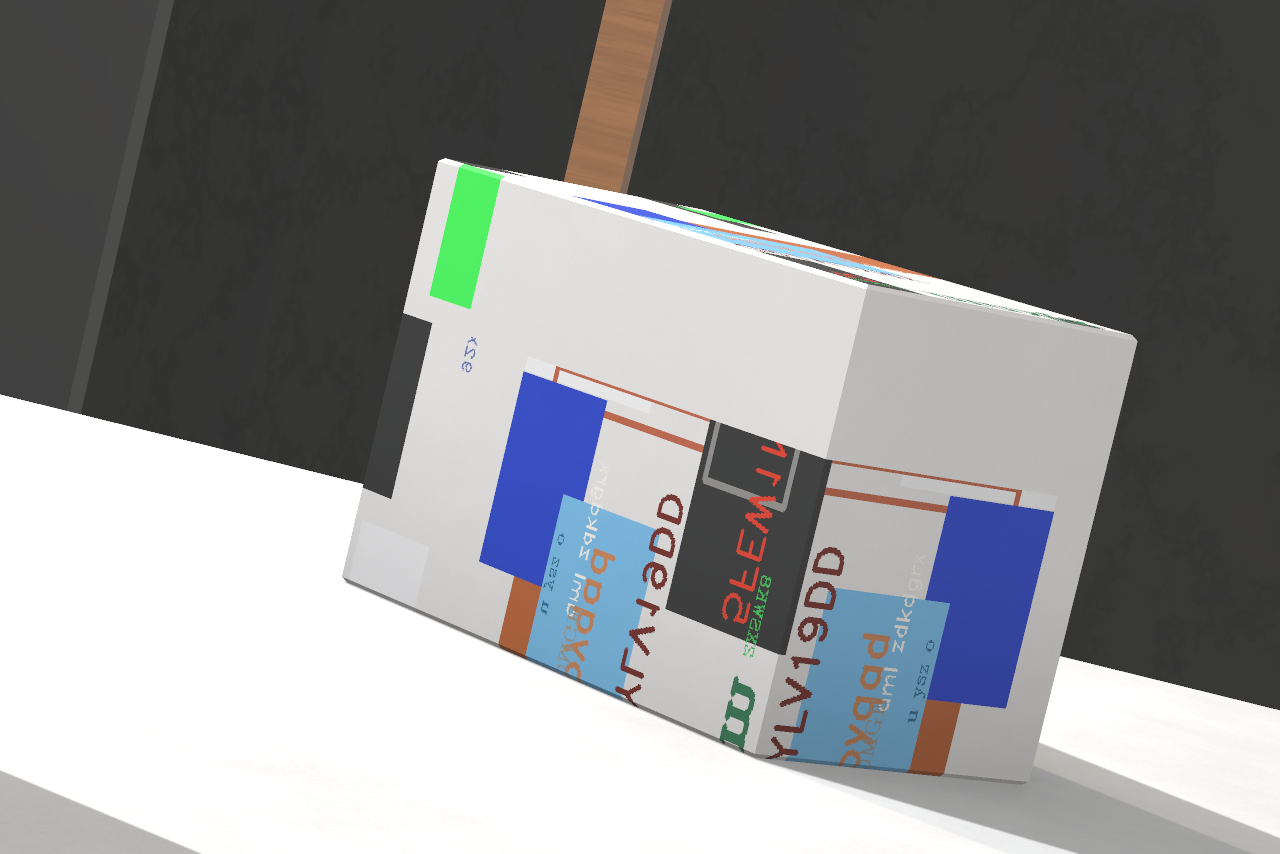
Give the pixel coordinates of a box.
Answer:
(738, 475)

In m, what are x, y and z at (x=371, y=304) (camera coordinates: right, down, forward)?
(-0.293, -0.134, 5.129)

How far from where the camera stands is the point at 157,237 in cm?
548.0

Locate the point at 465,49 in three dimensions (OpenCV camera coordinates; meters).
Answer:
(-0.188, -0.406, 5.053)

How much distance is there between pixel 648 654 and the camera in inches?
30.98

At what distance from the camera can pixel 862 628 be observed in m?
0.772

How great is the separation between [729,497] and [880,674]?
3.9 cm

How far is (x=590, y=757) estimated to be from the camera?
2.385 feet

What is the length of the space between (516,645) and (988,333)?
0.338 feet

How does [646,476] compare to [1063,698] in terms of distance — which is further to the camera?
[1063,698]

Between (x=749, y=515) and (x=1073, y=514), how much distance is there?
0.199 ft

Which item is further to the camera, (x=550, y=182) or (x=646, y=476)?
(x=550, y=182)

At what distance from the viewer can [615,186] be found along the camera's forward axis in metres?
3.076

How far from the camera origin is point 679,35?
15.648 ft

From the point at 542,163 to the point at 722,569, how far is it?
415.8cm

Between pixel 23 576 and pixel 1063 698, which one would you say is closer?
pixel 23 576

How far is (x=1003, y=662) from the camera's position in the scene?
0.794m

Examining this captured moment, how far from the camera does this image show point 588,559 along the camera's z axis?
802mm
